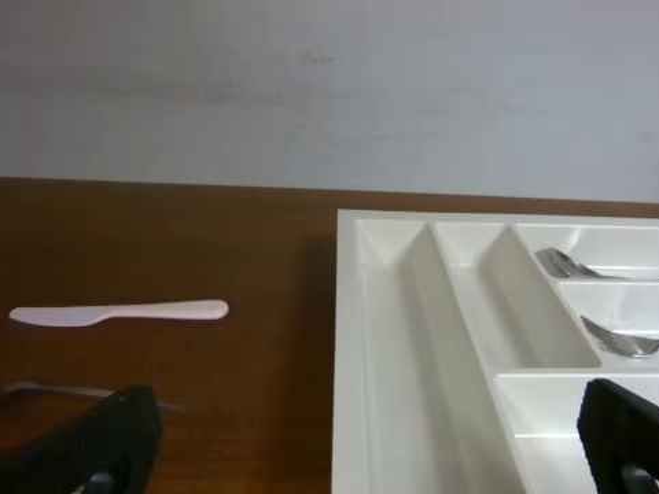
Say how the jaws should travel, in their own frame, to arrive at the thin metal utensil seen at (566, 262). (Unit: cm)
right: 19.6, down: 14.0, forward: 32.8
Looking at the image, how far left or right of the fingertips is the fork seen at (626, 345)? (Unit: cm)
right: 21.1
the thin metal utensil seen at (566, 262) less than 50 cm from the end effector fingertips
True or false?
True
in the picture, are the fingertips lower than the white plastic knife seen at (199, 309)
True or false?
True
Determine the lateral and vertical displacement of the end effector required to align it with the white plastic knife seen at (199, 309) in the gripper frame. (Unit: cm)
left: 14.6, down: 14.0
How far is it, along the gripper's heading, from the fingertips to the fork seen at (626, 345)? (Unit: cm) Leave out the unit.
22.5
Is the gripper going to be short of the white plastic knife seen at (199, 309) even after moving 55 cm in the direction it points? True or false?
False
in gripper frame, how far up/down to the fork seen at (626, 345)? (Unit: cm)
down: 16.2
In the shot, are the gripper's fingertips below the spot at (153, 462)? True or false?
False
